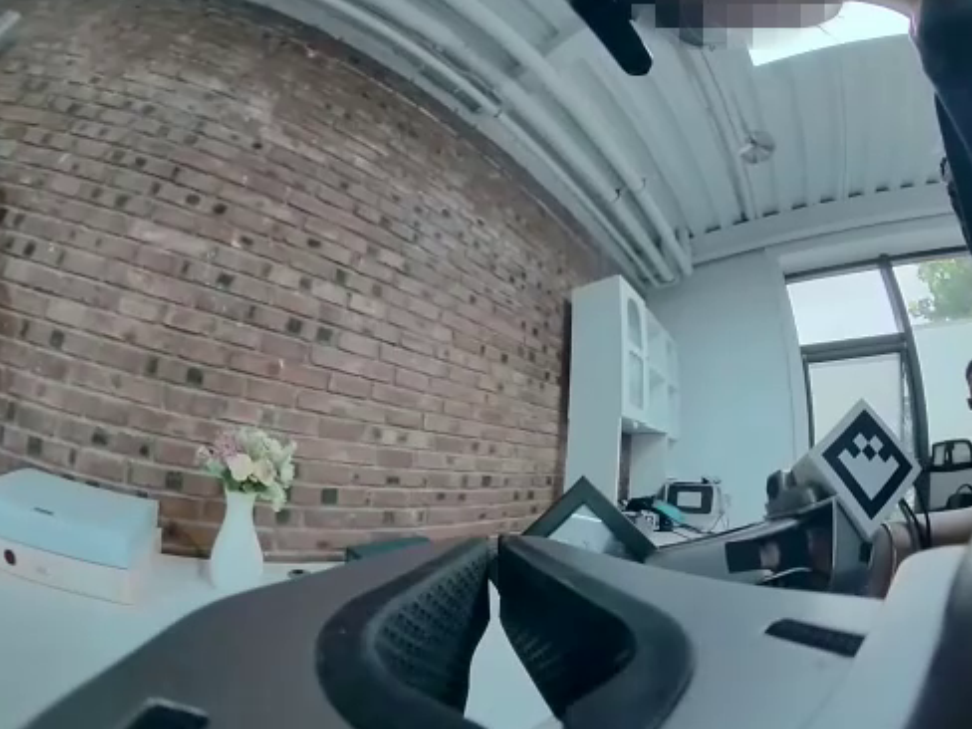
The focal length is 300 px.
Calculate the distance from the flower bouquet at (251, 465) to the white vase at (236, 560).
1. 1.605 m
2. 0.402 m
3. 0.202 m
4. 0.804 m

3

